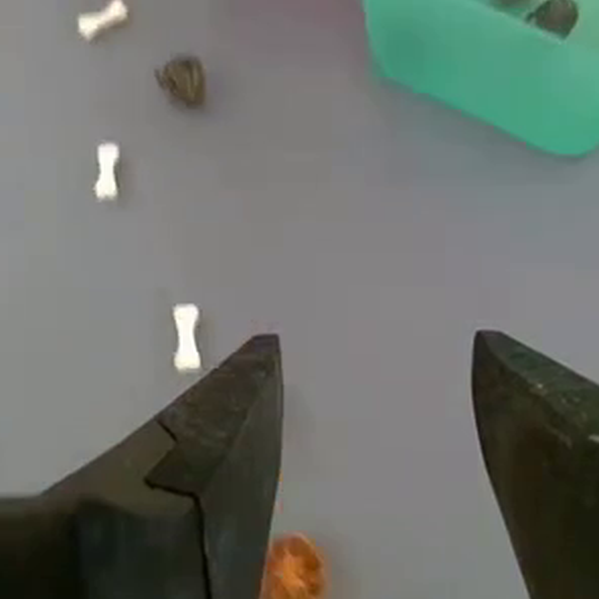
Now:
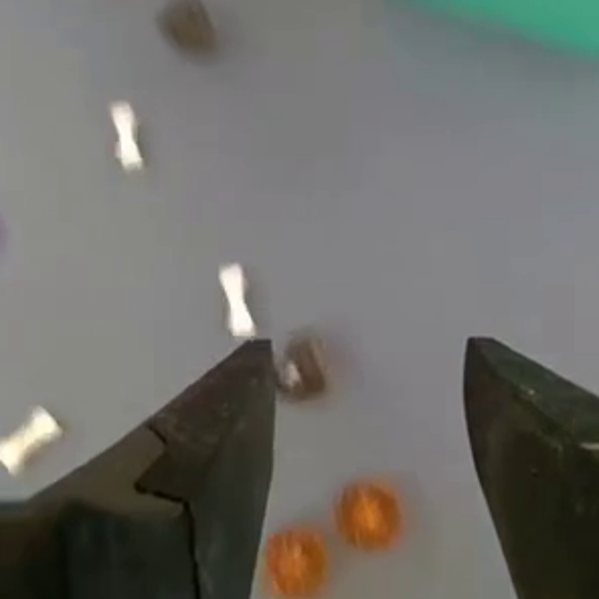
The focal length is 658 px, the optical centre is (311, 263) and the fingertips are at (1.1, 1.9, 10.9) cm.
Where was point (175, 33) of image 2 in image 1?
[171, 86]
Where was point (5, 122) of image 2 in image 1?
out of view
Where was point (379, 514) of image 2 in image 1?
[304, 576]
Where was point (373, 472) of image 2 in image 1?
[303, 531]
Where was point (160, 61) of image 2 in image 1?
[151, 109]
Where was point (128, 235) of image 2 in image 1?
[90, 261]
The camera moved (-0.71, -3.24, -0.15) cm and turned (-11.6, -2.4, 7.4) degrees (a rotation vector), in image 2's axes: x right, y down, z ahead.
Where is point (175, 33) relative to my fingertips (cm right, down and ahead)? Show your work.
Same point in image 1: (171, 86)
Lens distortion: small
Corrected for the turn = (171, 86) rotated by (11.6, 2.4, -7.4) degrees = (158, -45)
Disparity in y = -45 - 33 = -78 px
Pixels from centre = -45 - 263 = -308 px
Depth = (focal length * move down - pixels from centre * move ahead) / disparity = (658 * (-3.24) - (-308) * (-0.15)) / (-78) = (-2131.92 - 46.2) / (-78) = -2178.12 / (-78) = 27.9 cm
Right of the camera = (x - centre x) * depth / focal length = (175 - 311) * 27.9 / 658 = -5.8 cm
Down from the camera = (y - centre y) * depth / focal length = (33 - 263) * 27.9 / 658 = -9.8 cm
From the fingertips = (right, down, depth) - fingertips = (-5.8, -9.8, 27.9) - (1.1, 1.9, 10.9) = (-6.9, -11.7, 17.0) cm
Is that point where the fingertips would close? no
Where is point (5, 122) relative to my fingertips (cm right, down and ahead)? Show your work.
Same point in image 1: out of view, so can't triangulate
Depth by eye ≈ 28.7 cm
Right of the camera ≈ -13.5 cm
Down from the camera ≈ -6.2 cm
From the fingertips = (right, down, depth) - fingertips = (-13.5, -6.2, 28.7) - (1.1, 1.9, 10.9) = (-14.6, -8.1, 17.8) cm
Is that point where the fingertips would close? no
